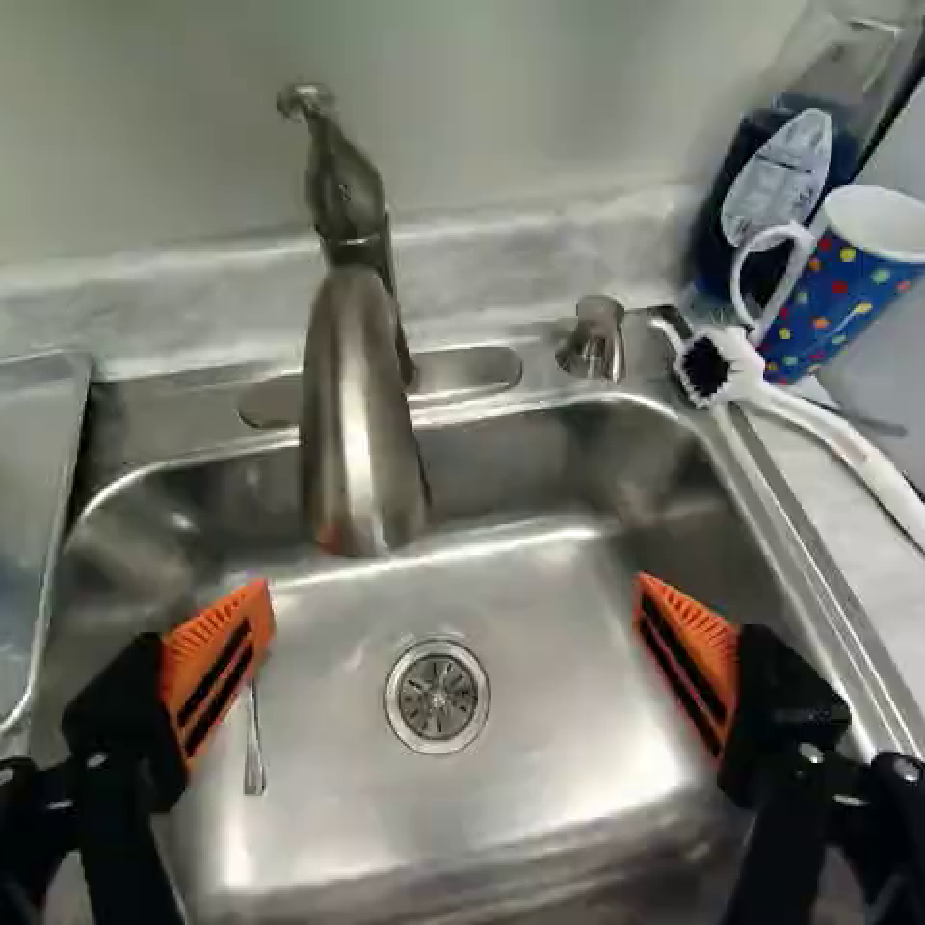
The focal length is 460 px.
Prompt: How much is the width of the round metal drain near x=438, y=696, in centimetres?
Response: I'd say 11.2 centimetres.

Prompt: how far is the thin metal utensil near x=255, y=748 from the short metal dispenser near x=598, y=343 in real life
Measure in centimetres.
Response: Best guess: 52.9 centimetres.

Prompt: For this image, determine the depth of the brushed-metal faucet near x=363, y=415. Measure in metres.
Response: Around 0.168 metres.

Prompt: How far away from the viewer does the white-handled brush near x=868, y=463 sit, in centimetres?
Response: Looks like 37.2 centimetres.

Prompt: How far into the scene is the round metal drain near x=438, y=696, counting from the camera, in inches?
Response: It's roughly 20.0 inches from the lens.

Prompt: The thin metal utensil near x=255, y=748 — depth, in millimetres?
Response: Close to 479 millimetres.

